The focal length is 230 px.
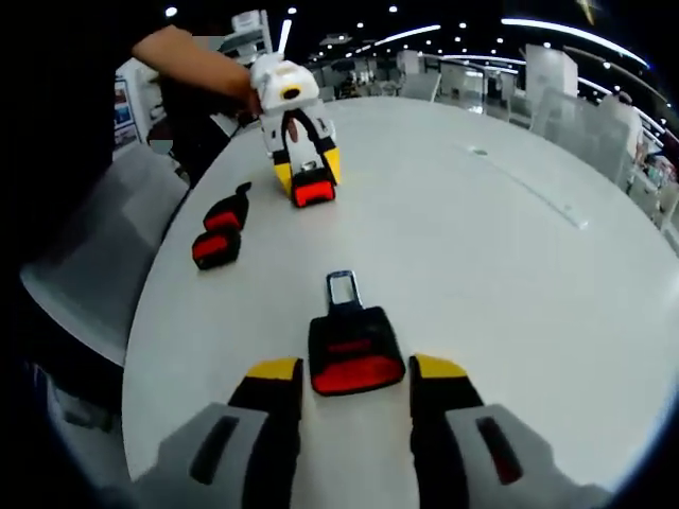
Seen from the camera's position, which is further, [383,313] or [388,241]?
[388,241]

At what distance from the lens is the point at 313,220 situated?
24.7cm

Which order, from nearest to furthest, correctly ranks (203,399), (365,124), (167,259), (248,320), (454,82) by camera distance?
1. (203,399)
2. (248,320)
3. (167,259)
4. (365,124)
5. (454,82)

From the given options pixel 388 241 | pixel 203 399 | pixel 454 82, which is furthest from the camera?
pixel 454 82

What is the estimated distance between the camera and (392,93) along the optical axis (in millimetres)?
4215

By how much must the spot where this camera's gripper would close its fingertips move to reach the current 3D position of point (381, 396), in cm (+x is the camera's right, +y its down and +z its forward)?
(1.6, 1.9, -1.1)

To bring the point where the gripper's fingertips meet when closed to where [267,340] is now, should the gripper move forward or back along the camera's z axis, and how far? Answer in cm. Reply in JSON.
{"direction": "forward", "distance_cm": 2.3}

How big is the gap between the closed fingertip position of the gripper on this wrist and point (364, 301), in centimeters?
5.0

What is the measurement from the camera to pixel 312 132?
27.3 cm

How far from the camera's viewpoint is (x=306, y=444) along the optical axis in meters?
0.095

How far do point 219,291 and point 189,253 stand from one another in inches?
4.08

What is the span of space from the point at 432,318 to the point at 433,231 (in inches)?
3.81

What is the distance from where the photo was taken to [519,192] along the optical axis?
0.250 metres

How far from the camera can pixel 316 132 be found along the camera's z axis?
0.872 feet

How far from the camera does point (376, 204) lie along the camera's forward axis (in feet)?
0.833

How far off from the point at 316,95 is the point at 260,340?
285mm

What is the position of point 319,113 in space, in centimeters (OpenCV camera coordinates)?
(-3.7, -19.9, 25.9)

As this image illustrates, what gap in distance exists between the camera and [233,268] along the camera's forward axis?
8.18 inches

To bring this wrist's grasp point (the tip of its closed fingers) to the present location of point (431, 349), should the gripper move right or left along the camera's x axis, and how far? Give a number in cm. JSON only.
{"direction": "right", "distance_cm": 5.1}

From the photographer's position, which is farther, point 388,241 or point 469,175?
point 469,175

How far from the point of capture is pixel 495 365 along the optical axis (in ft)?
0.367

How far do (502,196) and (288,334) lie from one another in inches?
12.01

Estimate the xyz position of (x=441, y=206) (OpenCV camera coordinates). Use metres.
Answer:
(0.110, -0.061, 0.238)

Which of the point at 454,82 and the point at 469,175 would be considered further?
the point at 454,82

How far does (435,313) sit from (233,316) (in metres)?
0.159

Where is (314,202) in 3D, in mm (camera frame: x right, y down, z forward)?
(-39, -69, 260)

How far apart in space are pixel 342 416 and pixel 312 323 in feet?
0.196
